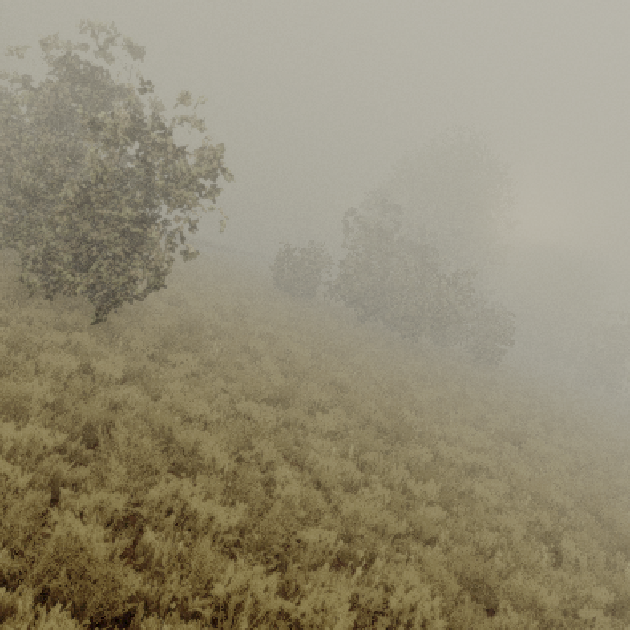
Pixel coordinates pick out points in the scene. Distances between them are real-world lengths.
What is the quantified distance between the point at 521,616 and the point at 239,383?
678 cm

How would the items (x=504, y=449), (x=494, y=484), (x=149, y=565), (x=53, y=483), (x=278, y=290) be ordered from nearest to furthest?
(x=149, y=565), (x=53, y=483), (x=494, y=484), (x=504, y=449), (x=278, y=290)

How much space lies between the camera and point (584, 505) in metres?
11.4

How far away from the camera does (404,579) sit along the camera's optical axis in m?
5.99

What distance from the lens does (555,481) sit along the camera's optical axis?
13091 mm

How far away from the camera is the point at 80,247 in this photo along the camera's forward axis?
39.1ft

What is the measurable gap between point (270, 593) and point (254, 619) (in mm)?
347

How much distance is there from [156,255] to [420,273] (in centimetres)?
1982

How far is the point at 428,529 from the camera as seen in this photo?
7814 millimetres

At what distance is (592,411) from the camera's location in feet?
98.1

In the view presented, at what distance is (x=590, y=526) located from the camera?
10006mm

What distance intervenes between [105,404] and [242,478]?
2.75 meters

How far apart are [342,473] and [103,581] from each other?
4.96 meters

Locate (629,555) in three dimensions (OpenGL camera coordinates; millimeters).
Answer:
(5904, -4440, -9629)

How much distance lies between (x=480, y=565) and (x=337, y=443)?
12.2 feet

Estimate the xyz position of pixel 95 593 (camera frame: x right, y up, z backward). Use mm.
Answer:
(-1764, -2249, -4726)

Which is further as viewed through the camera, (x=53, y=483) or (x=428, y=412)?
(x=428, y=412)

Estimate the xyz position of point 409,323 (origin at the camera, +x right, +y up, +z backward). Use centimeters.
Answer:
(533, -34, -2809)

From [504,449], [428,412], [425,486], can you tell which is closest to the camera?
[425,486]

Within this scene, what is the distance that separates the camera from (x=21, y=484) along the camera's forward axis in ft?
18.4

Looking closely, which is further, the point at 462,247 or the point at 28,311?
the point at 462,247

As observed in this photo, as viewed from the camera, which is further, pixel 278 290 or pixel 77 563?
pixel 278 290

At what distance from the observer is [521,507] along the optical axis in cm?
1033
